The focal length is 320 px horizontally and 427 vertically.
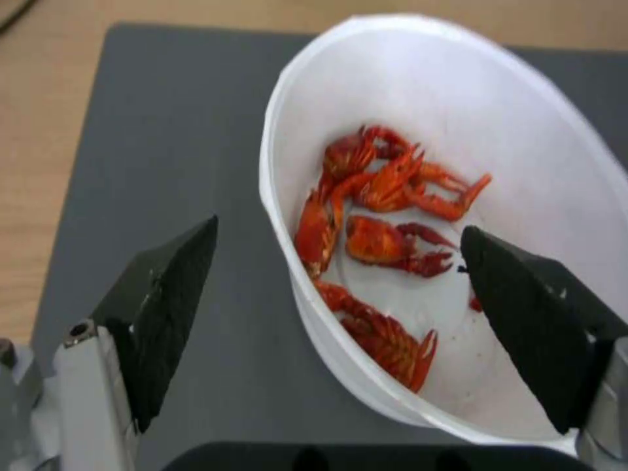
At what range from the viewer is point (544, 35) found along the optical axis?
1.651ft

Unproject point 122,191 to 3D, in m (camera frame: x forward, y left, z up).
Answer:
(0.293, 0.176, 0.033)

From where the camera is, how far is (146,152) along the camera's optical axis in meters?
0.313

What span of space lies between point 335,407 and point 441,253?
0.434 feet

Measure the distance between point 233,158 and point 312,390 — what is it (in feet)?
0.617

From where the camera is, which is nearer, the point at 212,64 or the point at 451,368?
the point at 451,368

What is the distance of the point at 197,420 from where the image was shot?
0.754 feet

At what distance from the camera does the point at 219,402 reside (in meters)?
0.237

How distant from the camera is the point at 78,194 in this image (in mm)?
285

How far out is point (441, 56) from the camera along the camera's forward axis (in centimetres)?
26.6

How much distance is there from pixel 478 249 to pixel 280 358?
0.177m

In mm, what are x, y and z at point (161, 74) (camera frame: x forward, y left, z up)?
(359, 172, 140)

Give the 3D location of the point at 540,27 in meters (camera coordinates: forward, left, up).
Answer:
(0.512, -0.366, 0.257)

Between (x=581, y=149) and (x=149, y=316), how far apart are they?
28.9cm

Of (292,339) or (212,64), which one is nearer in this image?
(292,339)

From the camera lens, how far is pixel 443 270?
0.275 metres

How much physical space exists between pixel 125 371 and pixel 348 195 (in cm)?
23.2

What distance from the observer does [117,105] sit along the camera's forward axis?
0.330 metres

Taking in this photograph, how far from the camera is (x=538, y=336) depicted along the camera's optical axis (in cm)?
8.9

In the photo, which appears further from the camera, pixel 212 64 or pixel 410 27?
pixel 212 64

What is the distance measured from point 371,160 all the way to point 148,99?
24.2cm
